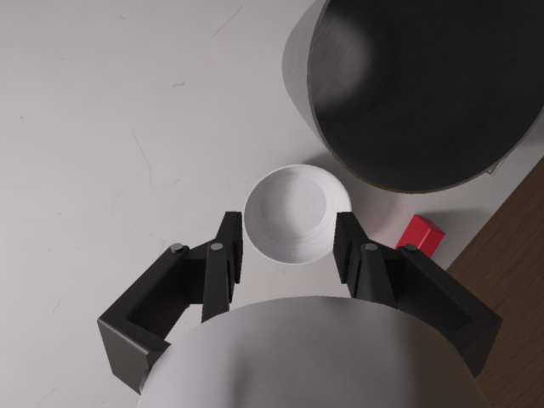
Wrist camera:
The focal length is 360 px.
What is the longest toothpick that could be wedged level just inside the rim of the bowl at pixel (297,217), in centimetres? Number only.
8.2
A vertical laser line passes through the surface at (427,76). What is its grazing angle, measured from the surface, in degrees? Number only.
2
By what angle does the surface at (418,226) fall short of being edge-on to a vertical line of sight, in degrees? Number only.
0
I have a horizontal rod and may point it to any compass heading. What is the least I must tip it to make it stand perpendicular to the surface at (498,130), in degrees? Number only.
0
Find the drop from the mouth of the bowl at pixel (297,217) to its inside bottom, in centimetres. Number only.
2.2
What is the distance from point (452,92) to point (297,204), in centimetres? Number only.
14.2
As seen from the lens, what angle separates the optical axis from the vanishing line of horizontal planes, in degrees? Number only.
68
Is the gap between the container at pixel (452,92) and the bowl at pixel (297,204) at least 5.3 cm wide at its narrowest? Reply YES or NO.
NO
